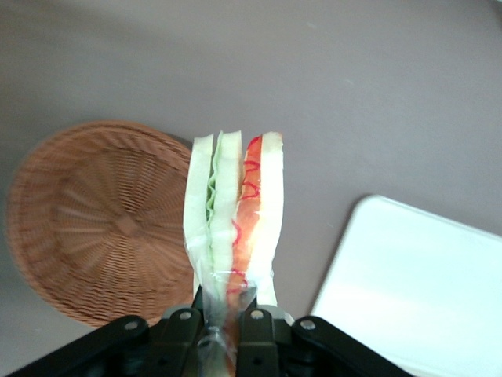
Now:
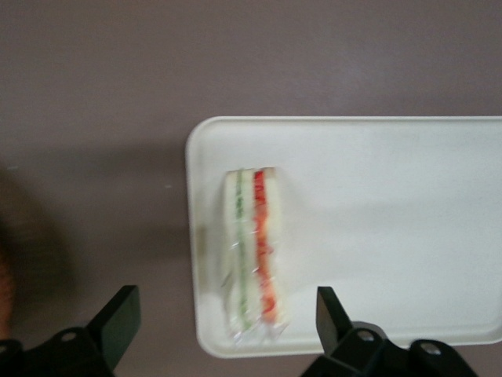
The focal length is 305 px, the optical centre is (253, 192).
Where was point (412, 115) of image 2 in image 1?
[489, 228]
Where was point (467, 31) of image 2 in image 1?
out of view
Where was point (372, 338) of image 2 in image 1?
on the gripper
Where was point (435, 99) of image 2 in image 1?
out of view
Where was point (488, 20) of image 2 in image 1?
out of view
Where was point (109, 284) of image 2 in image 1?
hidden
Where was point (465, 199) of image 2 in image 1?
out of view
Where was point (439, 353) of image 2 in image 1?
on the gripper
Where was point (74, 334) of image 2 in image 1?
on the gripper
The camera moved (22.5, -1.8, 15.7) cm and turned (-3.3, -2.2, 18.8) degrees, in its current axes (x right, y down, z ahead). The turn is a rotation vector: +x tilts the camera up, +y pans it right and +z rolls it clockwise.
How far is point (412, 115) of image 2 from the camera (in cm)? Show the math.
Match in image 1: (489, 228)
Lens distortion: small
With the camera's turn undone = (489, 228) rotated by (3.3, 2.2, -18.8) degrees = (505, 129)
Disparity in x = 505 − 412 = 93 px
Pixels from centre = 505 − 253 = 252 px
Depth = (focal length × move right − pixels from centre × move ahead) ÷ disparity = (305 × 22.5 − 252 × 15.7) ÷ 93 = (6862.5 − 3956.4) ÷ 93 = 2906.1 ÷ 93 = 31.2 cm
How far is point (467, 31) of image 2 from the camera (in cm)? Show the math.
Match in image 1: out of view, so can't triangulate
Depth by eye ≈ 29.3 cm
